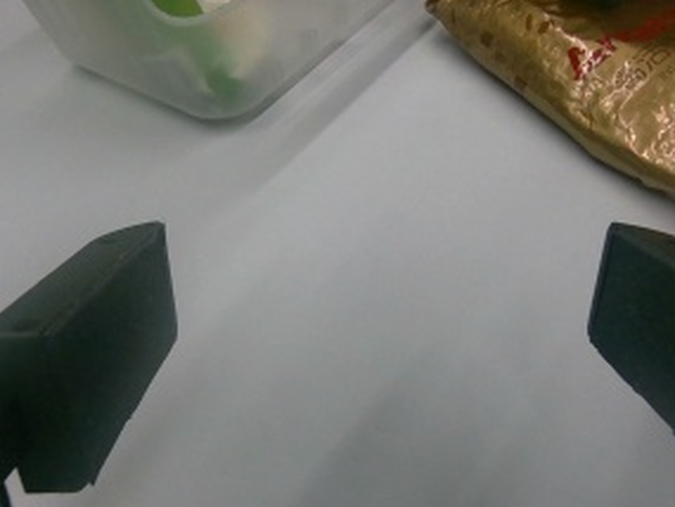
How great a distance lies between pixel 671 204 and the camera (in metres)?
0.17

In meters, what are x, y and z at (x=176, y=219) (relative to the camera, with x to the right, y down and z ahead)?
(-0.060, -0.013, 0.195)

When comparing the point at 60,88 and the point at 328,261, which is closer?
the point at 328,261

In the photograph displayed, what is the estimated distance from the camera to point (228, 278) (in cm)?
17.5

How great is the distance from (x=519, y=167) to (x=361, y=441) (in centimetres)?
11.5

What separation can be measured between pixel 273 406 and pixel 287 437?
10mm

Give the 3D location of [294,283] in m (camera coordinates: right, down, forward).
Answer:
(-0.014, 0.010, 0.169)

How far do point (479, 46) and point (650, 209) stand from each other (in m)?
0.10

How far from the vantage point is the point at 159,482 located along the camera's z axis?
135 mm

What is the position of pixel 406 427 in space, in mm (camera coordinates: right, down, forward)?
(18, 46, 135)

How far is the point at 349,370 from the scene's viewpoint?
0.483 ft

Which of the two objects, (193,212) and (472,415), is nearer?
(472,415)

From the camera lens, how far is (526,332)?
14.7cm

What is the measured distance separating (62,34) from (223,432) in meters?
0.21

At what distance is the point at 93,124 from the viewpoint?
0.24m

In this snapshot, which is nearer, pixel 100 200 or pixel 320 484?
pixel 320 484

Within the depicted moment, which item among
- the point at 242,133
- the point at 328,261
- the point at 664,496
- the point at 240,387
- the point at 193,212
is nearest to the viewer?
the point at 664,496

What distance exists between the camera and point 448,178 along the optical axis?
0.19 metres

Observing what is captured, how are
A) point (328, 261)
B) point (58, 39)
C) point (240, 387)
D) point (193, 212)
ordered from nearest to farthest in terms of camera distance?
point (240, 387) < point (328, 261) < point (193, 212) < point (58, 39)

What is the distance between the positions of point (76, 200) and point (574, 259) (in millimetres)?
188

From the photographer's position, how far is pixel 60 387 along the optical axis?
0.07 meters

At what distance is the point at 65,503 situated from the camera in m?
0.14

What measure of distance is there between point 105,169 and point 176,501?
5.70 inches
